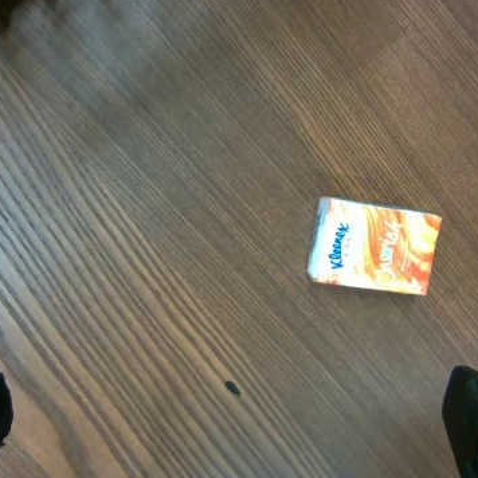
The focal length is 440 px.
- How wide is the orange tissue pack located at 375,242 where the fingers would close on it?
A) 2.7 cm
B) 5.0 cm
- B) 5.0 cm
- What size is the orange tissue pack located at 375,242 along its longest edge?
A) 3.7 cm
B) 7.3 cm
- B) 7.3 cm
